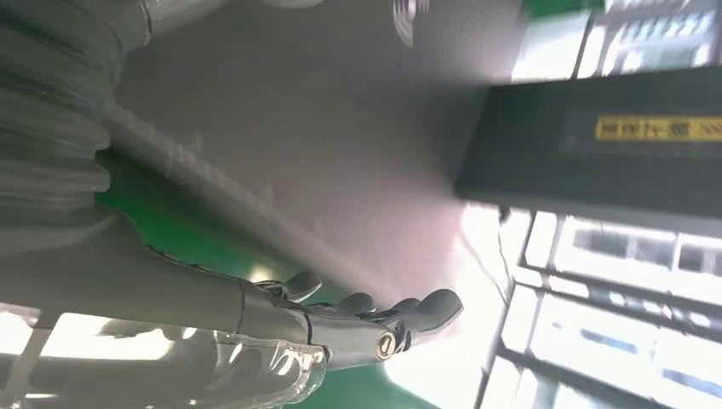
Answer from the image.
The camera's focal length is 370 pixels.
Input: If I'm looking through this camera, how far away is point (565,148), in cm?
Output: 31.1 cm
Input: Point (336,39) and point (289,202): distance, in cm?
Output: 10.1 cm
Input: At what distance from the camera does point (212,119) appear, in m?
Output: 0.172 m
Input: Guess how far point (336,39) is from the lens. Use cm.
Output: 21.7 cm
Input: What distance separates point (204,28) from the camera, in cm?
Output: 16.1 cm
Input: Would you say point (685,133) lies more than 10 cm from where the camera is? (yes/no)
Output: Yes
